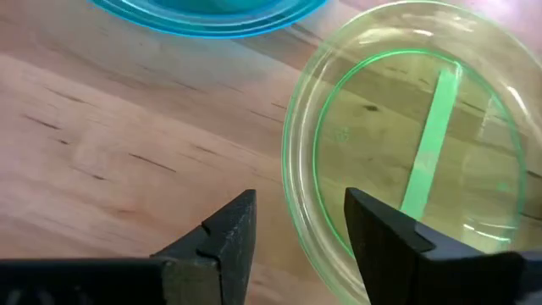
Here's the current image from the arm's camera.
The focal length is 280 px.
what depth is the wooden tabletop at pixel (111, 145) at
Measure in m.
Approximately 0.113 metres

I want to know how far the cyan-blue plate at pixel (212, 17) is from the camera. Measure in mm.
Approximately 124 millimetres

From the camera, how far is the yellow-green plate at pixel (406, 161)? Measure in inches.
Approximately 5.4 inches

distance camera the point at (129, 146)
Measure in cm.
Approximately 11.5 centimetres

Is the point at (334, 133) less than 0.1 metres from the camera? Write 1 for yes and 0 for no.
0

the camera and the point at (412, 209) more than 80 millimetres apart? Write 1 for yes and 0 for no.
1

